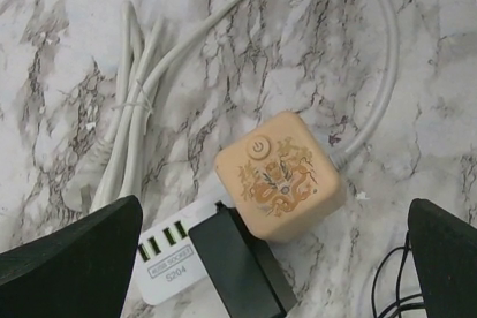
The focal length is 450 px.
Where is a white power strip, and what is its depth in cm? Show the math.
Pixel: (168, 267)
Edge pixels: (168, 218), (204, 277)
Size in pixels = sqrt((204 - 168)**2 + (277 - 218)**2) = 69 px
Actual size ~ 4.8 cm
Depth = focal length * actual size / size in pixels = 450 * 4.8 / 69 = 31.3 cm
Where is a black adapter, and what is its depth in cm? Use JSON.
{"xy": [256, 292], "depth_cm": 25.5}
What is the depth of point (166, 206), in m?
0.35
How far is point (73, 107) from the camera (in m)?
0.37
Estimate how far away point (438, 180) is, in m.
0.32
